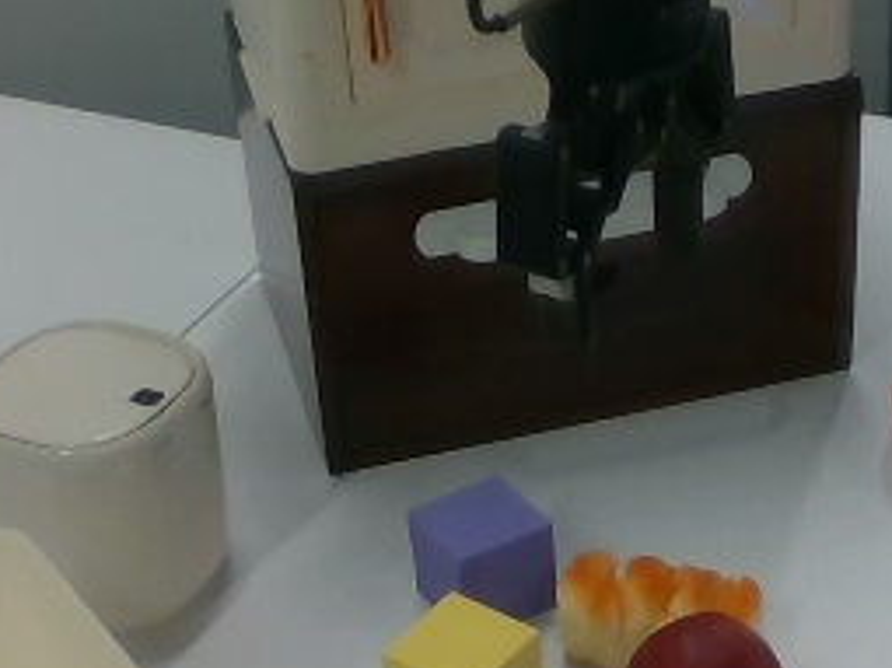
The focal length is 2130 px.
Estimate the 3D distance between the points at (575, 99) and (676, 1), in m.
0.06
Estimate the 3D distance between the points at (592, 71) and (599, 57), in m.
0.007
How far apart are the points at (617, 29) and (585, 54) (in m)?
0.02
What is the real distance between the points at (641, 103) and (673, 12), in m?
0.06
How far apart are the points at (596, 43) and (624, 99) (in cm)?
4.0
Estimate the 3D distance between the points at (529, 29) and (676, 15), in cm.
6.0
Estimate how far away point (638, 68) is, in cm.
82.0
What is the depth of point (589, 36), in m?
0.81
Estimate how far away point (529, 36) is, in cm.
84.0
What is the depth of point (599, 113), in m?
0.83
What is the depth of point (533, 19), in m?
0.83
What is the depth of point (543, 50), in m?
0.83
